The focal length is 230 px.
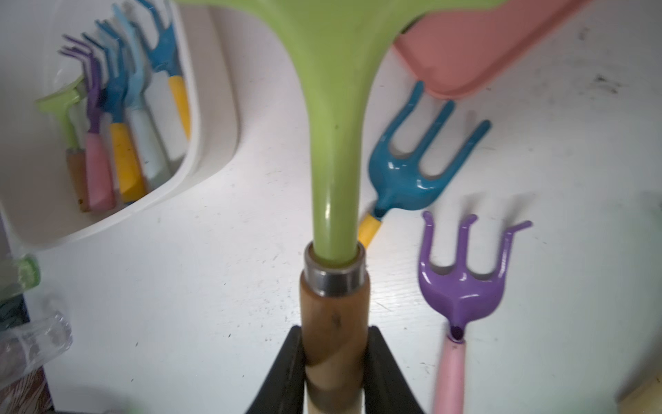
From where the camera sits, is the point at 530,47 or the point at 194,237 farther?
the point at 194,237

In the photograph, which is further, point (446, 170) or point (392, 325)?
point (392, 325)

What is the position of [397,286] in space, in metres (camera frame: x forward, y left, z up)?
(0.232, -0.066, -0.076)

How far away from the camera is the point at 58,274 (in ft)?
1.372

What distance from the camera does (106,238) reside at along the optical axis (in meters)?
0.365

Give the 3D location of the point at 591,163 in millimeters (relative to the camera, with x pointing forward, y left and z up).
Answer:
(176, -198, 29)

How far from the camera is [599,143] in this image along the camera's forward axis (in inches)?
6.85

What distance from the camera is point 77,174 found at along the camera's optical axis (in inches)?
13.09

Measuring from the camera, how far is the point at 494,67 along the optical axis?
7.28 inches

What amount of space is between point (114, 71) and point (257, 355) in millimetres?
398

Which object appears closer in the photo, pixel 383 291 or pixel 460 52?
pixel 460 52

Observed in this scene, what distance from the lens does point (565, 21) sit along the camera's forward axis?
6.75 inches

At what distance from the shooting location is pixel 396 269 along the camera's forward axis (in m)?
0.230

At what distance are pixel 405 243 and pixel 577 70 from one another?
0.179 m

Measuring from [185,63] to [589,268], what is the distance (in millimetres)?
357

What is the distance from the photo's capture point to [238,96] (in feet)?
0.869

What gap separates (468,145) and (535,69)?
2.75 inches
